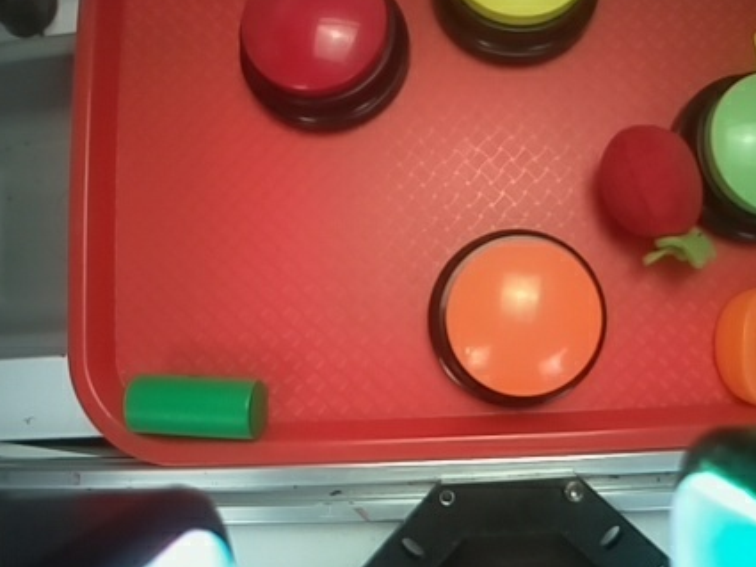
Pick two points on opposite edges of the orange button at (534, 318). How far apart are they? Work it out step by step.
Physical size ≈ 8.1 cm
Edges: (429, 318), (605, 318)
Size in the image = 605 − 429 = 176 px
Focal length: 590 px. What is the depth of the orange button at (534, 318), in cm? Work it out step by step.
Depth = focal length × physical size ÷ size in the image = 590 × 8.1 ÷ 176 = 27.2 cm
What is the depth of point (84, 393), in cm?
28.0
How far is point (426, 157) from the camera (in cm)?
30.3
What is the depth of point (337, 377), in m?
0.296
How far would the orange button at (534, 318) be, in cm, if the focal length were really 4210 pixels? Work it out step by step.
Depth = focal length × physical size ÷ size in the image = 4210 × 8.1 ÷ 176 = 193.8 cm
